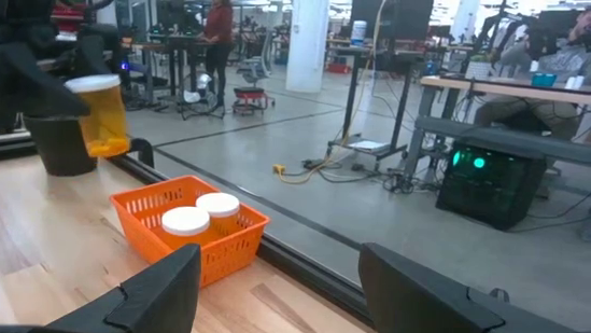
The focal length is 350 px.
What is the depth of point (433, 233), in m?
2.13
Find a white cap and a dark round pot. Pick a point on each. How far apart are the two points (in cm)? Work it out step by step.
White cap: pixel (185, 220), depth ≈ 33.0 cm
Dark round pot: pixel (56, 134), depth ≈ 53.7 cm
Gap in the image plane ≈ 26.5 cm
Depth gap = 53.7 − 33.0 = 20.7 cm
Total distance = √(gap in the image plane² + depth gap²) = √(26.5² + 20.7²) = 33.6 cm
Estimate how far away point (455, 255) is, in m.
1.90
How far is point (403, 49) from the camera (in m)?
2.72
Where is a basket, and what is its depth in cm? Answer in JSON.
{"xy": [142, 204], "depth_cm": 41.8}
